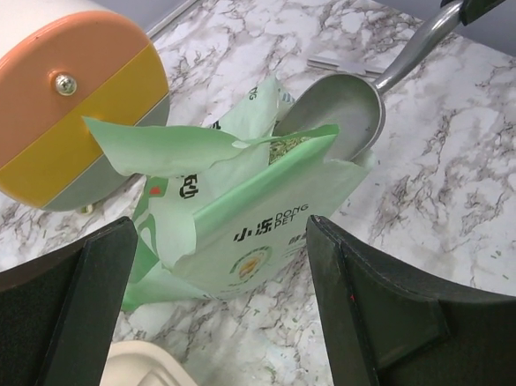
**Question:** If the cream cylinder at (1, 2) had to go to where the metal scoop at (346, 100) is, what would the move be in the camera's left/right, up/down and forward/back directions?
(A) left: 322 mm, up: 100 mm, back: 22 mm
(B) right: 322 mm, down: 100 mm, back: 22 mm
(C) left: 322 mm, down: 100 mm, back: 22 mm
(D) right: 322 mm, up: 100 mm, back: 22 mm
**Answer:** (B)

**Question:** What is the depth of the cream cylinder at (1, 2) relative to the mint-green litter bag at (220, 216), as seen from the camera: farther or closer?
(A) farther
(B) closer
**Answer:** (A)

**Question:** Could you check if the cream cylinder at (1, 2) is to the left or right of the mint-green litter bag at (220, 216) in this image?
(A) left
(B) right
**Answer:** (A)

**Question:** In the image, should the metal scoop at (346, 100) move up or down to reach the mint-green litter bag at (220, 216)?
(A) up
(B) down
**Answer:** (B)

